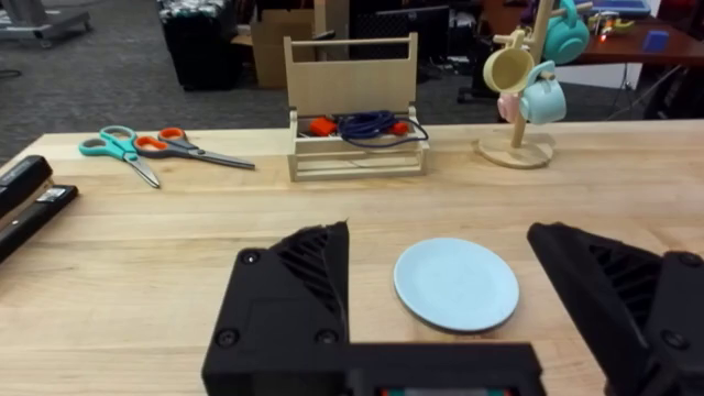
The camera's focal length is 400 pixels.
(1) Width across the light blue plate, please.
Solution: 11.6 centimetres
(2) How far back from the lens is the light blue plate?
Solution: 37.8 centimetres
